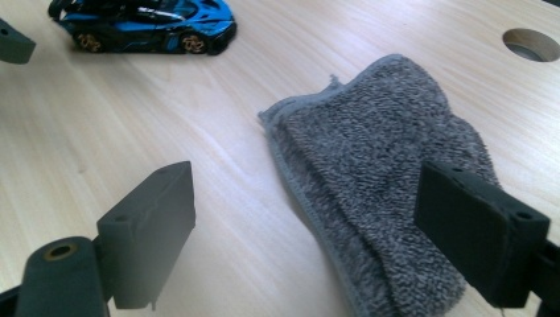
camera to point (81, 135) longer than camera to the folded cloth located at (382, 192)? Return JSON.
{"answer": true}

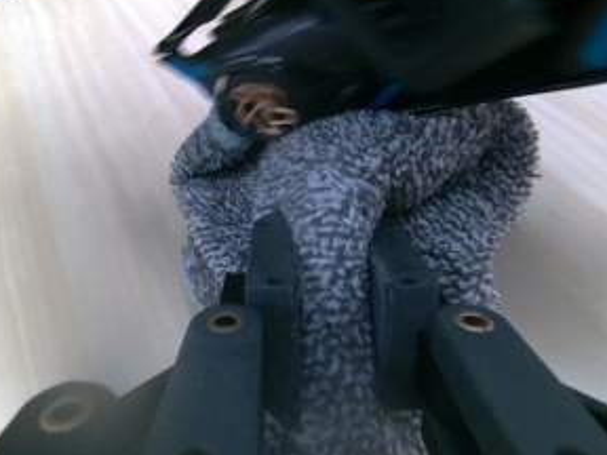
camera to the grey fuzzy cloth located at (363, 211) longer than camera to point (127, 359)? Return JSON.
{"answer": false}

